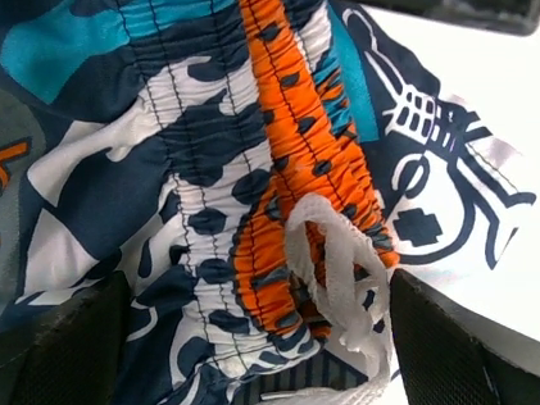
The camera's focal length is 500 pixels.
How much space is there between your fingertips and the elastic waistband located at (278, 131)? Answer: around 4.6 centimeters
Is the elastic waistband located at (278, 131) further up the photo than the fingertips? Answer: yes
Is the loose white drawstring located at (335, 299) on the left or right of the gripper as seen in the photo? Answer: right
